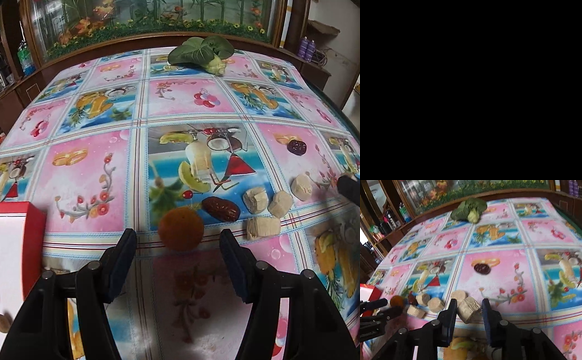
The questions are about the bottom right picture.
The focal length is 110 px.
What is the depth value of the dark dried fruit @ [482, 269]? In camera coordinates, the dark dried fruit @ [482, 269] has a depth of 0.177m.
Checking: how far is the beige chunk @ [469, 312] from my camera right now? The distance between the camera and the beige chunk @ [469, 312] comes out to 0.102m.
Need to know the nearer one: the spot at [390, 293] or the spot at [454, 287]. For the spot at [390, 293] versus the spot at [454, 287], closer to the camera is the spot at [454, 287].
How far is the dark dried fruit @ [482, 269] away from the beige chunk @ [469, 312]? As the crow flies, the dark dried fruit @ [482, 269] to the beige chunk @ [469, 312] is 0.088m.
